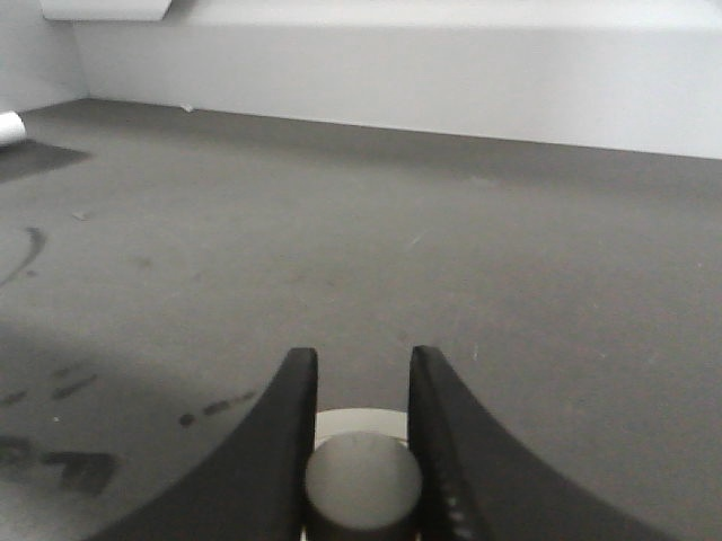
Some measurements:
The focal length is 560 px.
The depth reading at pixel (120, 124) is 0.820 m.
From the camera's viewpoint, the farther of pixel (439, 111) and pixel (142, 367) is pixel (439, 111).
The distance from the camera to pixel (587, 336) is 0.324 m.
